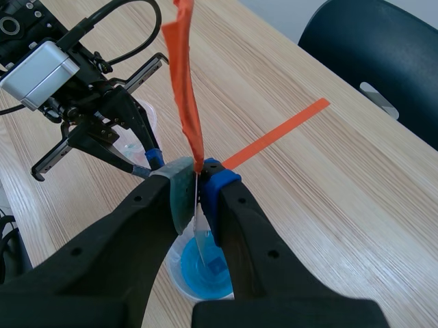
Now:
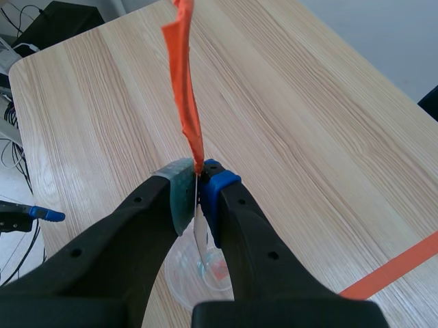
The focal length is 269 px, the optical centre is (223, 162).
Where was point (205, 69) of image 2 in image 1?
[129, 27]
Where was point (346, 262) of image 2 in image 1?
[237, 139]
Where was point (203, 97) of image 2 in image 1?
[128, 47]
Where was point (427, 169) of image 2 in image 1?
[294, 77]
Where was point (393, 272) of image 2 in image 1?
[269, 141]
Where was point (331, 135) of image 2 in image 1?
[227, 63]
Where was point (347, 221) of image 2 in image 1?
[238, 114]
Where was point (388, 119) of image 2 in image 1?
[268, 49]
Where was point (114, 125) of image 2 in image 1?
hidden
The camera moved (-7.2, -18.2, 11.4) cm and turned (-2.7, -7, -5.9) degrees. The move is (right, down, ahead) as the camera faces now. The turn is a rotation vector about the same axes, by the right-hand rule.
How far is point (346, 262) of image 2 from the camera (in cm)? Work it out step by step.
Match in image 1: (237, 139)
Lens distortion: small
With the camera's turn undone = (237, 139) rotated by (2.7, 7, 5.9) degrees = (273, 129)
Disparity in y = 129 - 262 = -133 px
Pixels from centre = 129 - 162 = -33 px
Depth = (focal length * move down - pixels from centre * move ahead) / disparity = (269 * (-18.2) - (-33) * 11.4) / (-133) = (-4895.8 - (-376.2)) / (-133) = -4519.6 / (-133) = 34.0 cm
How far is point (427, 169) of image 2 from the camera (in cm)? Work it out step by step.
Match in image 1: (294, 77)
Lens distortion: small
With the camera's turn undone = (294, 77) rotated by (2.7, 7, 5.9) degrees = (342, 69)
Disparity in y = 69 - 169 = -100 px
Pixels from centre = 69 - 162 = -93 px
Depth = (focal length * move down - pixels from centre * move ahead) / disparity = (269 * (-18.2) - (-93) * 11.4) / (-100) = (-4895.8 - (-1060.2)) / (-100) = -3835.6 / (-100) = 38.4 cm
